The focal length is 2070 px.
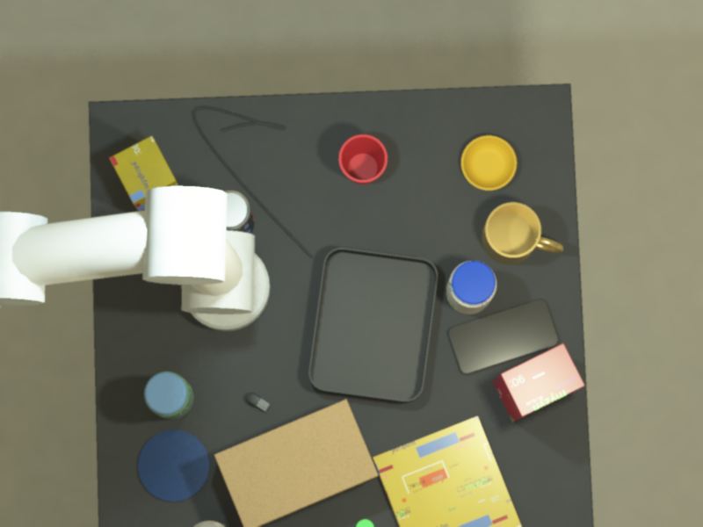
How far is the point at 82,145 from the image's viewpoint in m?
3.802

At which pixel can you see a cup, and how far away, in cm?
[363, 159], 289.0 cm

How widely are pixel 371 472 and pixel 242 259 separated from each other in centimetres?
33.9

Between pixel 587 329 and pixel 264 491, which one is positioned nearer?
pixel 264 491

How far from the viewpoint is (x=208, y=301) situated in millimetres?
2641

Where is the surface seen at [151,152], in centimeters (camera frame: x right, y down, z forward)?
(-26.6, -14.8, 275.7)

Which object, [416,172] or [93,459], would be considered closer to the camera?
[416,172]

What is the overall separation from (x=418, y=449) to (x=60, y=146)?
4.092 ft

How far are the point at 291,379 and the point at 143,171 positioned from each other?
358 millimetres

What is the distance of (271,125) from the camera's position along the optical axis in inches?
114.02

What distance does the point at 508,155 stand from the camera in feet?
9.458

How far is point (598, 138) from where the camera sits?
12.477 ft

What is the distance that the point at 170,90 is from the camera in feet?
12.515

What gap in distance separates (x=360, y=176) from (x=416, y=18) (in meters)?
1.005

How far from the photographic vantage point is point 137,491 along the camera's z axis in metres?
2.839

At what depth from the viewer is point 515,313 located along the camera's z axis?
286.0 centimetres

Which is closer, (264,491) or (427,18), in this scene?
(264,491)

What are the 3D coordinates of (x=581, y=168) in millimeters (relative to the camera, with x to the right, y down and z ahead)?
(421, -175, 3796)

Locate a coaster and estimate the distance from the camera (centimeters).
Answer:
[173,465], 283.9 centimeters
